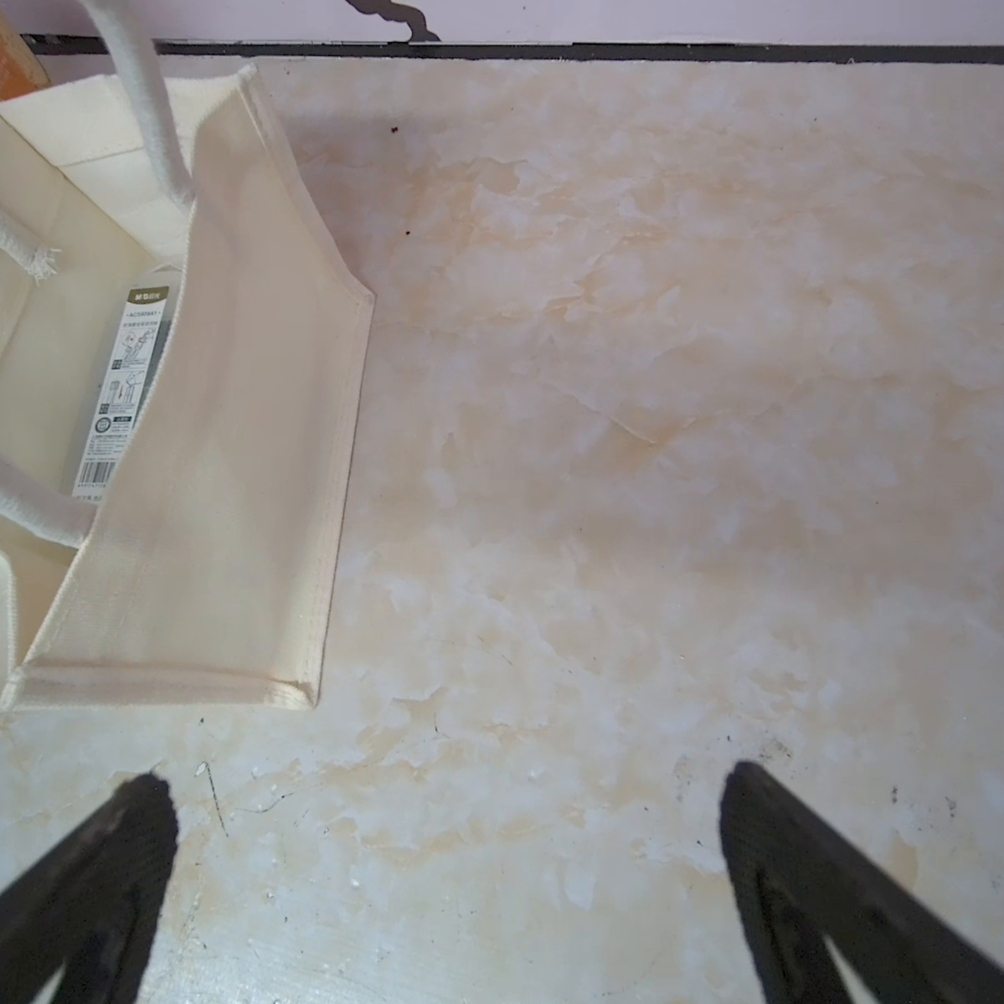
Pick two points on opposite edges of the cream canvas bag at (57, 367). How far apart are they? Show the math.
Real size ~ 22.8 cm
Endpoints: (51, 88), (66, 706)
Size in the image = sqrt((66 - 51)**2 + (706 - 88)**2) = 618 px
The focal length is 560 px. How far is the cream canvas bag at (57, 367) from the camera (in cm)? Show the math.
Distance = focal length * real size / size in the image = 560 * 22.8 / 618 = 20.7 cm
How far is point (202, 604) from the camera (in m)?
0.225
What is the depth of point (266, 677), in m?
0.274
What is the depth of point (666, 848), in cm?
26.4
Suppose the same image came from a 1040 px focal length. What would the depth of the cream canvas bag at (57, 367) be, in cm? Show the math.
Distance = focal length * real size / size in the image = 1040 * 22.8 / 618 = 38.4 cm
